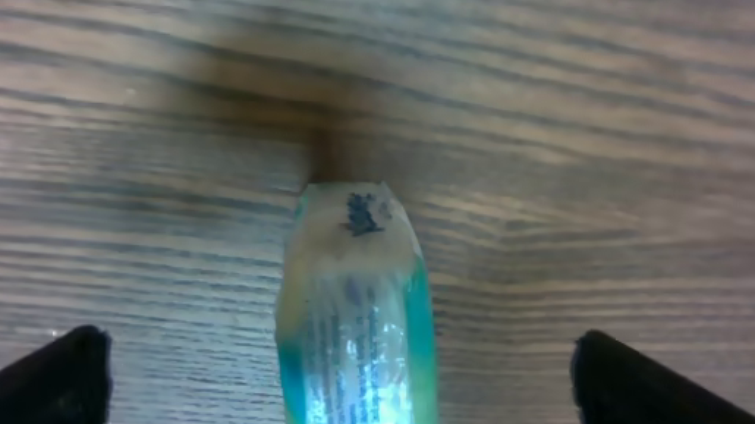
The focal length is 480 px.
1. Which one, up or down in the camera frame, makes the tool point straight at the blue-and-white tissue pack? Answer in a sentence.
In image space, the end effector points at the blue-and-white tissue pack after moving up.
